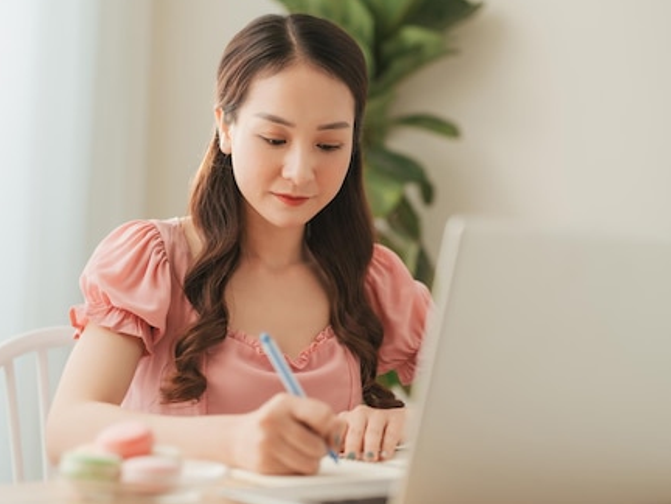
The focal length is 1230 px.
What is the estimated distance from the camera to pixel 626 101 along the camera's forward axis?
2.89 m

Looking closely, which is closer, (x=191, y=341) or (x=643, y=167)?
(x=191, y=341)

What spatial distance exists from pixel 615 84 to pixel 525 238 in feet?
7.20

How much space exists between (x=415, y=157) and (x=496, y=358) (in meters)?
2.41

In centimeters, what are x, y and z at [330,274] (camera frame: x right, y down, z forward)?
(-1, 3, 172)

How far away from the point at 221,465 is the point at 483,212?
2.11 m

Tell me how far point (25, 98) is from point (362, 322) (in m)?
1.49

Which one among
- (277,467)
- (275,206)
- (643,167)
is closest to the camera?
(277,467)

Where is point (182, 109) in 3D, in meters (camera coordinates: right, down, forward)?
(-0.43, -0.40, 3.51)

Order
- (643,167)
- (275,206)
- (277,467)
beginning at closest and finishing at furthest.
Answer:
1. (277,467)
2. (275,206)
3. (643,167)

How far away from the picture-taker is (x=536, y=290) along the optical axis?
2.72ft

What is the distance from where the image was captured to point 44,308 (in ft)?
9.85

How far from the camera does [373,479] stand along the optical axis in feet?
3.49

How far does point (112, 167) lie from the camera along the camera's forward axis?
127 inches

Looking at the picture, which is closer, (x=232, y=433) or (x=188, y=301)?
(x=232, y=433)

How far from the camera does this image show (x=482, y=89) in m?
3.10

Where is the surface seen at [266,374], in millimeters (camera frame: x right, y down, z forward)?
(-89, 157, 1597)

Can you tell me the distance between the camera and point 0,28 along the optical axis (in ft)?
9.27

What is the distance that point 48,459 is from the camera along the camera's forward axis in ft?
4.68

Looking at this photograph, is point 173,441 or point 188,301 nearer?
point 173,441

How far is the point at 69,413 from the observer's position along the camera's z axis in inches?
53.0

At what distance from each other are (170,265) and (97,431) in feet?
1.25

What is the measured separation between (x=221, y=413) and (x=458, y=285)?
854 millimetres
